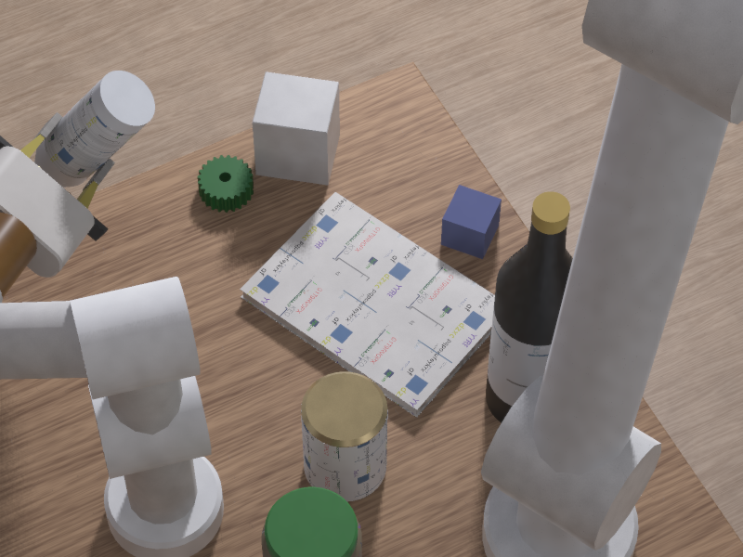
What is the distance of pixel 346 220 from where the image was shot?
202.0 centimetres

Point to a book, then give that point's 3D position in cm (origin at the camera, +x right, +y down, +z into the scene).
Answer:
(373, 303), at (0.2, 2.3, 196.9)

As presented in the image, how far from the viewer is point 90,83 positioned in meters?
3.058

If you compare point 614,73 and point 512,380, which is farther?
point 614,73

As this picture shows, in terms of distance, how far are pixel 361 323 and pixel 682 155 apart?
610 mm

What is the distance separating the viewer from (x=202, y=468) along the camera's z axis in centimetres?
185.0

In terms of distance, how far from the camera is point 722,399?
9.094 ft

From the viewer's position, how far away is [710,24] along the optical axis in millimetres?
1300

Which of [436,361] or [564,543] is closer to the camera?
[564,543]

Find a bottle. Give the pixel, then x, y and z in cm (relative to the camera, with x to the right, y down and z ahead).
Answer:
(96, 128), at (-23.7, -12.9, 181.1)

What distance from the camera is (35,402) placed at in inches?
75.84

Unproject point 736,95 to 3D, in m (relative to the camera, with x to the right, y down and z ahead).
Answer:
(0.227, -0.114, 1.310)

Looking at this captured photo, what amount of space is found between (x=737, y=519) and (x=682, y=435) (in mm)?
135

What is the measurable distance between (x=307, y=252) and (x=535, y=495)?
40.5 centimetres

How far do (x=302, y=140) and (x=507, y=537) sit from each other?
1.453 ft

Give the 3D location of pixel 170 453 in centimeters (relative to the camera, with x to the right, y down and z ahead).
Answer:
(-16.3, 14.2, 170.4)

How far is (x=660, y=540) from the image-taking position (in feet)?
6.075

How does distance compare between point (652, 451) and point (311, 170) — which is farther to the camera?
point (311, 170)

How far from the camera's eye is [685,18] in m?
1.306
